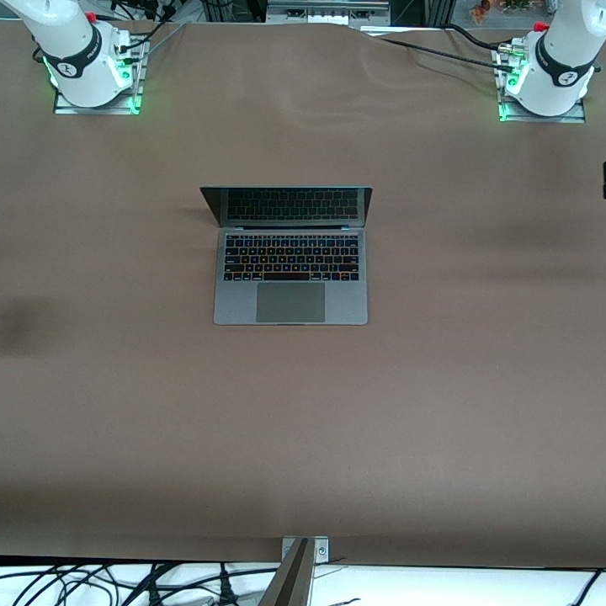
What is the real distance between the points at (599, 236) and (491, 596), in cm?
73.8
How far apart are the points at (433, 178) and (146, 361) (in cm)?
71.1
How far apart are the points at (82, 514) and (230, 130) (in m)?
0.840
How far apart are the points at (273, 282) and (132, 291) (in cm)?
28.6
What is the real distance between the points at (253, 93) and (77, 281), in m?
0.570
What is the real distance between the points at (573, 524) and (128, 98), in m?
1.277
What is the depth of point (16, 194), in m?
1.185
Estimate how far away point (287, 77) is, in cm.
126.6
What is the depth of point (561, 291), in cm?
111.6
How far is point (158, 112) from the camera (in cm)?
125.3
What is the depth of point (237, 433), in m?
1.026
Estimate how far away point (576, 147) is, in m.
1.222
